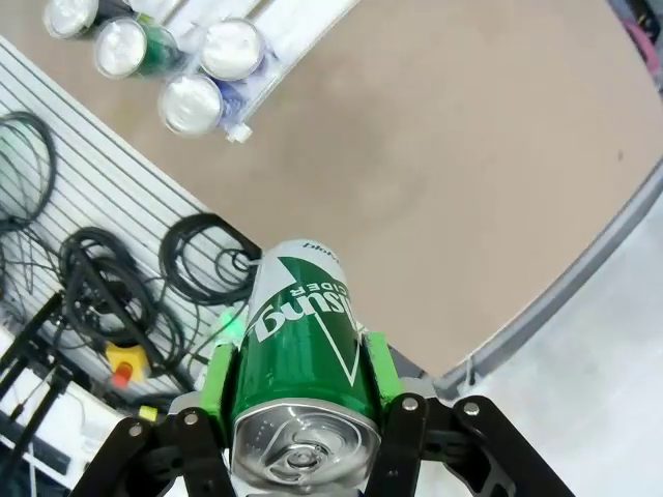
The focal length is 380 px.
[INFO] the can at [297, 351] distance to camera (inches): 4.5
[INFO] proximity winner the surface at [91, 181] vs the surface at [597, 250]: surface at [91, 181]
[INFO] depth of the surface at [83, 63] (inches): 14.0
